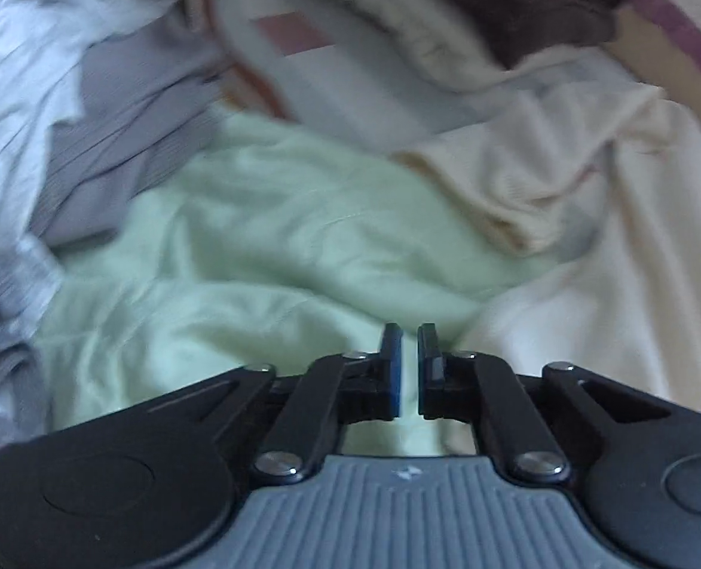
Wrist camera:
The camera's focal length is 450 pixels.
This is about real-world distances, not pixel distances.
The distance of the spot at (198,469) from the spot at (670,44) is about 0.712 m.
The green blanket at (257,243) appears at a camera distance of 0.223 m.
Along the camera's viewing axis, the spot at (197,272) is 0.222 m out.
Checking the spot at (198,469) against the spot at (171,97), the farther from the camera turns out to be the spot at (171,97).
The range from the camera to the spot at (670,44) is 0.447 m.
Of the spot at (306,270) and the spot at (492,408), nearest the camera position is the spot at (492,408).
